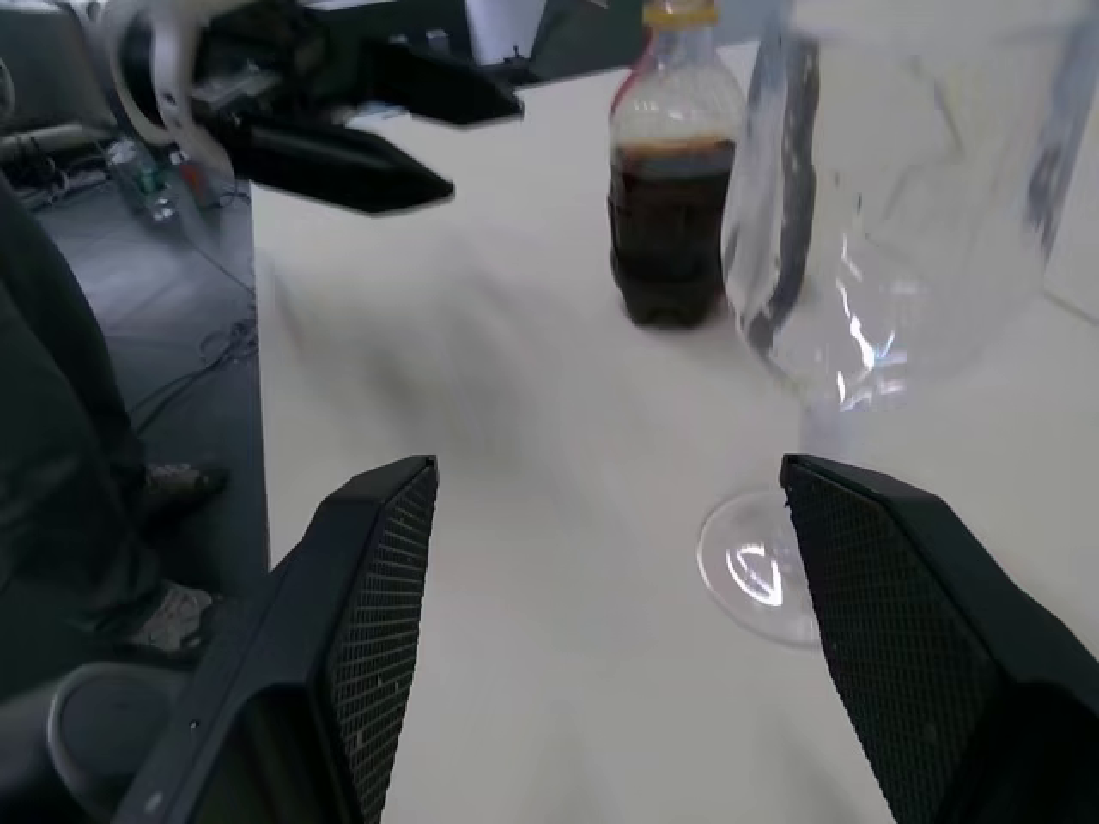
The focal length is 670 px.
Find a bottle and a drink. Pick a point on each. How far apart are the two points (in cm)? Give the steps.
Bottle: at (677, 110), depth ≈ 29.6 cm
Drink: at (670, 187), depth ≈ 30.6 cm
Gap in the image plane ≈ 3.2 cm
Depth gap = 30.6 - 29.6 = 1.0 cm
Straight-line distance = √(gap in the image plane² + depth gap²) = √(3.2² + 1.0²) = 3.4 cm
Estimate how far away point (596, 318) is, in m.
0.36
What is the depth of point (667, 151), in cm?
30.1
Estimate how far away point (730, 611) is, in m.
0.23
